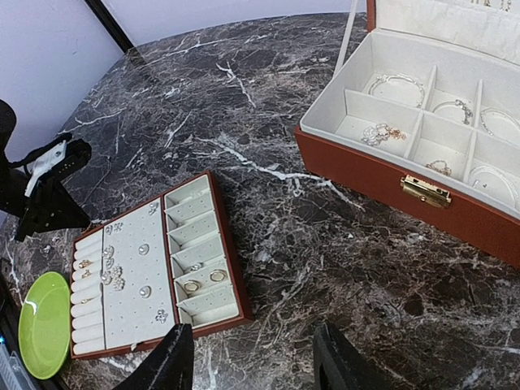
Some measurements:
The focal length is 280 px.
keeping the gripper still, which horizontal direction in the frame should the gold clasp go to line up with it?
left
What depth direction, closer to the camera or farther from it, takes the gold clasp to the box @ (158, 268)?
farther
Which side of the image would the box @ (158, 268) move toward on its way to the gold clasp, the left or the right?
right
Which horizontal direction in the frame leads the mixed jewelry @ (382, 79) to the box @ (158, 268)?
left
How does the gold clasp compare with the mixed jewelry in distance from the camera? Answer farther or closer.
closer
To place the gold clasp at the box @ (158, 268), would a person move it down or up in the picture?
down
With the box @ (158, 268) as the fixed target, is the mixed jewelry moved down or up in the image?
down
